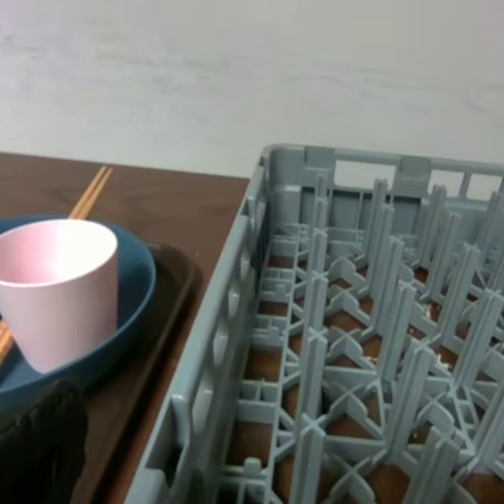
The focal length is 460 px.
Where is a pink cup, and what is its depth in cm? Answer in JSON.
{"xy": [48, 265], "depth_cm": 30.4}
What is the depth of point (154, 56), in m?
0.537
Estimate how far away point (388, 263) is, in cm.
33.0
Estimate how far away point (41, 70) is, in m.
0.557
